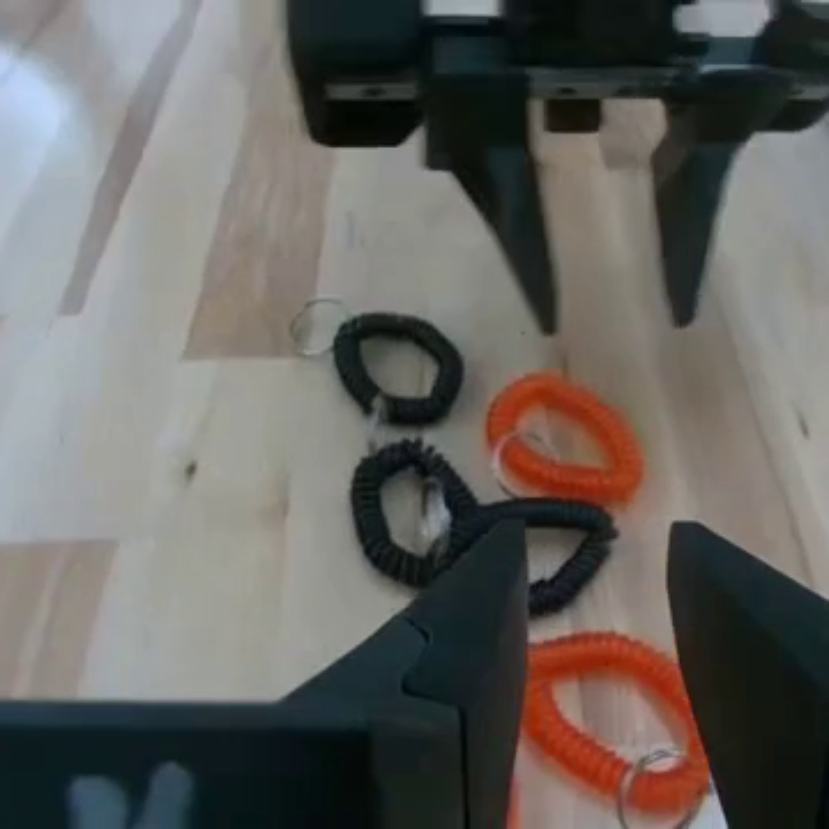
the orange-red spring keychain at (x=574, y=482) real width (inches): 2
the orange-red spring keychain at (x=574, y=482) camera distance (inches): 10
